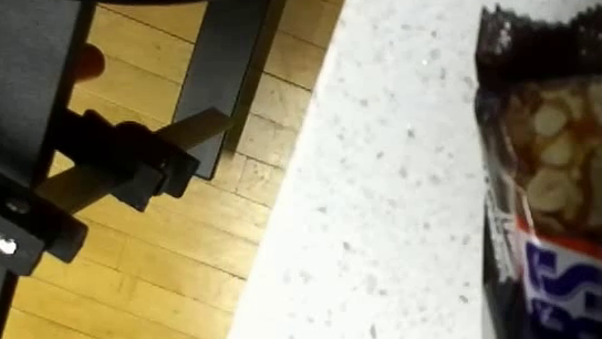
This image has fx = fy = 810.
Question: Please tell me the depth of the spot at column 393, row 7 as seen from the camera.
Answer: Approximately 21.6cm

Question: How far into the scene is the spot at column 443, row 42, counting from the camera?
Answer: Approximately 21.6cm

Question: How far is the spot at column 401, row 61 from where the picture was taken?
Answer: Approximately 21.9cm

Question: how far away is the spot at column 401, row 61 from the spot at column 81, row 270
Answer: Approximately 108.4cm

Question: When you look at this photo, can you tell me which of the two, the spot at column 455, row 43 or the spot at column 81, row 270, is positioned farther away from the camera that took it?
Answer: The spot at column 81, row 270

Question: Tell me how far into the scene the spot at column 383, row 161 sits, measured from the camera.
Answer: Approximately 22.6cm

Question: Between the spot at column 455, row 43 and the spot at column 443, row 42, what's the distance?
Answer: Approximately 0.3cm

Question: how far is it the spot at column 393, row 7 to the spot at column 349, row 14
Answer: Approximately 1.2cm

